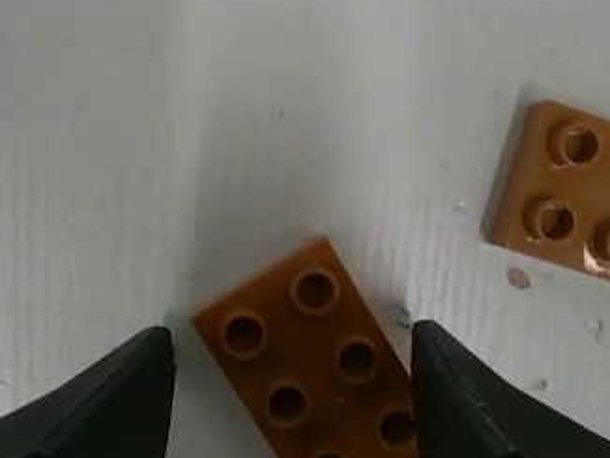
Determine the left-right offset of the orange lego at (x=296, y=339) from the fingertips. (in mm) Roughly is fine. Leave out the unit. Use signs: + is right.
1
